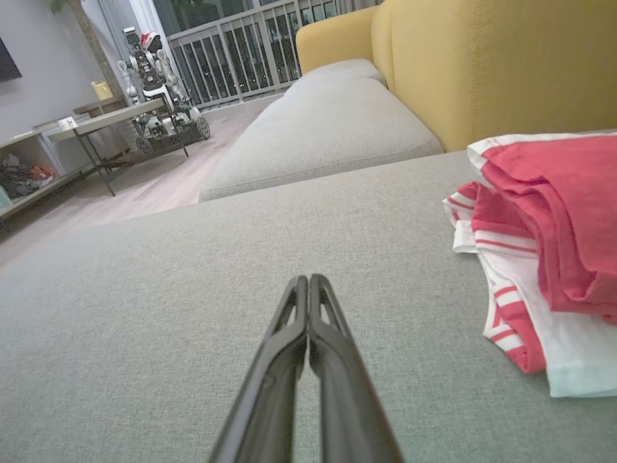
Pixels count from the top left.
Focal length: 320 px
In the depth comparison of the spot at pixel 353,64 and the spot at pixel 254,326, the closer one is the spot at pixel 254,326.
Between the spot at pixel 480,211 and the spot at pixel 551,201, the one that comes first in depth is the spot at pixel 551,201.
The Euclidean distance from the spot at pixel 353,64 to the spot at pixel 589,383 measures 2075 millimeters.
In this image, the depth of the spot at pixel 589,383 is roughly 154 millimeters.
